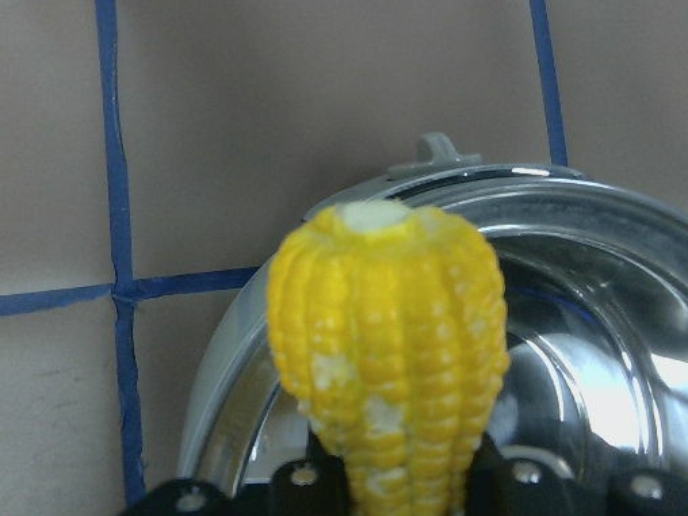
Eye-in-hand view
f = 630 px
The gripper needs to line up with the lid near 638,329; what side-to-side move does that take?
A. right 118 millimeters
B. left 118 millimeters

A.

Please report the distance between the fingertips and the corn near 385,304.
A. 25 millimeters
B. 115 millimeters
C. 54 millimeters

C.

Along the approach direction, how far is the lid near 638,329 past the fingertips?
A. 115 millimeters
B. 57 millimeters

A.

